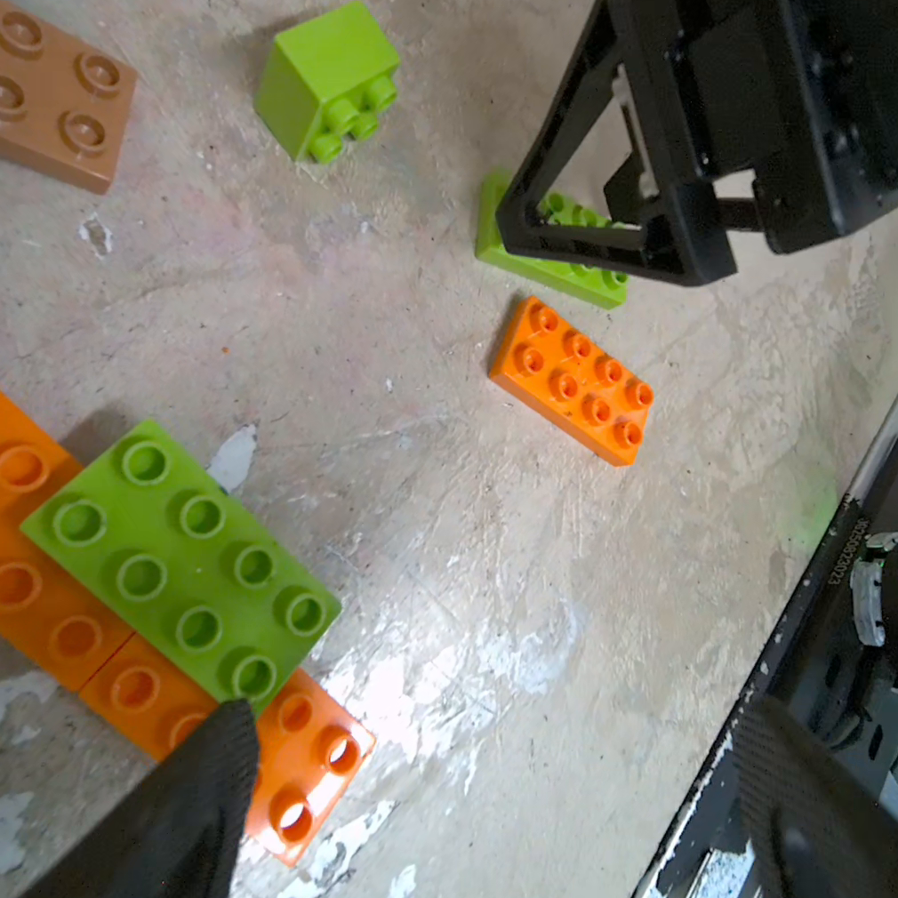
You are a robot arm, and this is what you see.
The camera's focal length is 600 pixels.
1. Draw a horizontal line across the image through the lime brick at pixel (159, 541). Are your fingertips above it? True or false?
False.
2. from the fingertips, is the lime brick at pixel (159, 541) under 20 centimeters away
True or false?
True.
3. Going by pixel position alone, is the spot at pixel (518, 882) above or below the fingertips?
Below.
